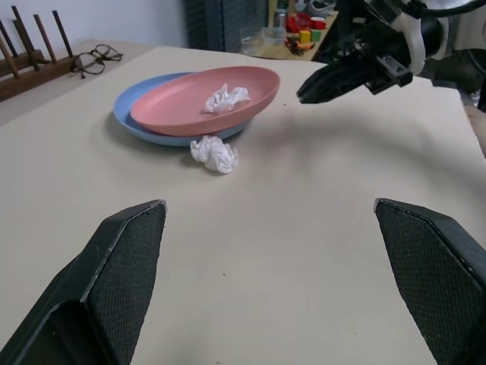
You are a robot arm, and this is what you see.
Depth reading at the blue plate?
Relative to the camera, the blue plate sits at a depth of 403 mm.
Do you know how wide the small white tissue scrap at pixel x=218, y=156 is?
Width-wise, the small white tissue scrap at pixel x=218, y=156 comes in at 33 mm.
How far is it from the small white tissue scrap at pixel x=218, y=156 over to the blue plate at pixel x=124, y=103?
Measured point to point, the small white tissue scrap at pixel x=218, y=156 and the blue plate at pixel x=124, y=103 are 183 mm apart.
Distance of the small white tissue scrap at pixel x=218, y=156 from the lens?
The camera depth at the small white tissue scrap at pixel x=218, y=156 is 313 mm.
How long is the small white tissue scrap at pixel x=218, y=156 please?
Judging from the image, the small white tissue scrap at pixel x=218, y=156 is about 54 mm long.
